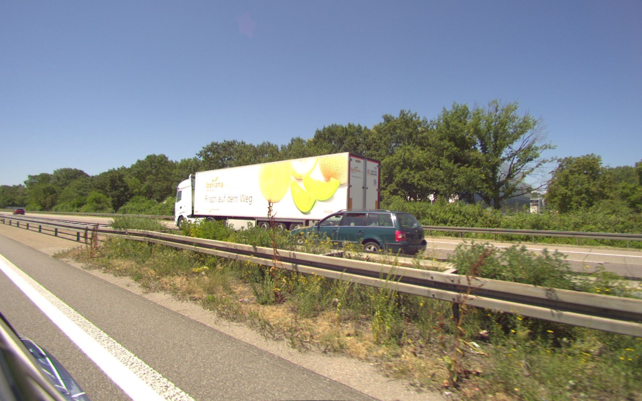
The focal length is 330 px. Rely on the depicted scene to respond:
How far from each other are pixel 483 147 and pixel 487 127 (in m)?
2.37

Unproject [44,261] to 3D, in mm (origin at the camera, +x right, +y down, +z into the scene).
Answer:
(-7222, 1611, 8883)

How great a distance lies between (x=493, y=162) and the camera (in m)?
37.3

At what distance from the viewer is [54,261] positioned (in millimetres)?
8905

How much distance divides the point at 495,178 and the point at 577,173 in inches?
793

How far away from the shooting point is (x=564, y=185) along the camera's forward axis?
47.9 meters

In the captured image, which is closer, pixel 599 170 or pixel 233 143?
pixel 599 170

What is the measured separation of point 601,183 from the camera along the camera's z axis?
1779 inches

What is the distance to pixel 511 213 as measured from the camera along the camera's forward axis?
25785 millimetres

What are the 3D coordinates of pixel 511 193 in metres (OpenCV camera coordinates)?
(20.43, -0.59, 34.92)

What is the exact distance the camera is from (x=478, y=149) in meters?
39.1

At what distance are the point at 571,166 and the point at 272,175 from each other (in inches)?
1943

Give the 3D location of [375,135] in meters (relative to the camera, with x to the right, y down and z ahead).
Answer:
(8.49, -8.92, 47.91)

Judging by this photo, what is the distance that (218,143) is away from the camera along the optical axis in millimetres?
67800

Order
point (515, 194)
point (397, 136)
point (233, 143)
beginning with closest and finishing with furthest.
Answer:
point (515, 194) → point (397, 136) → point (233, 143)

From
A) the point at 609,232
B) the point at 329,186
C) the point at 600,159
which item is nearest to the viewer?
the point at 329,186

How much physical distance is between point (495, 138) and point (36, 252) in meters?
38.9

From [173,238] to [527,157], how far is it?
35.6 meters

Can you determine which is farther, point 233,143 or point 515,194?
point 233,143

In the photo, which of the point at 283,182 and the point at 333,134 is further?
the point at 333,134

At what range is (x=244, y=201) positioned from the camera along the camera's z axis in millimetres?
19384

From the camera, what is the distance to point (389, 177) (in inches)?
519

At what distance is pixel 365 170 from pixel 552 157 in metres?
25.7
